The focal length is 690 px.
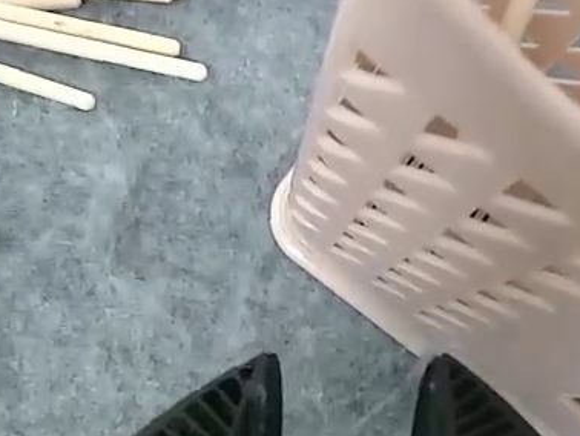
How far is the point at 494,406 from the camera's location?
0.375 feet

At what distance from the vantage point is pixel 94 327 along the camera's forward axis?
0.218 m

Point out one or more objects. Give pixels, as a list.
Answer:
- basket [523, 192]

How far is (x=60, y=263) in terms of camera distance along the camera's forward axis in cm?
22.2

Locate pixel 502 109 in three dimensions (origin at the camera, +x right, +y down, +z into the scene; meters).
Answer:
(0.026, -0.013, 0.087)

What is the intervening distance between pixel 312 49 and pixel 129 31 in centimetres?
6.2

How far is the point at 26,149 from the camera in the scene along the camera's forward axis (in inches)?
9.02

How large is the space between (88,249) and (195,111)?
0.190 ft

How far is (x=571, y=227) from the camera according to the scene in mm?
99

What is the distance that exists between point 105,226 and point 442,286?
116 mm

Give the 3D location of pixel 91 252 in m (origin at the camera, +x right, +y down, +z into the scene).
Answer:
(-0.063, 0.011, 0.223)

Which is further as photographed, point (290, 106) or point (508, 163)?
point (290, 106)

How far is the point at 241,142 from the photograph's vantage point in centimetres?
23.8

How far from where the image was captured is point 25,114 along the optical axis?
0.761ft

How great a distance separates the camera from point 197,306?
0.223m

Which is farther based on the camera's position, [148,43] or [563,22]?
[148,43]

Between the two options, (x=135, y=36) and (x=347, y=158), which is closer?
(x=347, y=158)

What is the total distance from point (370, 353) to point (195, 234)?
0.228 ft
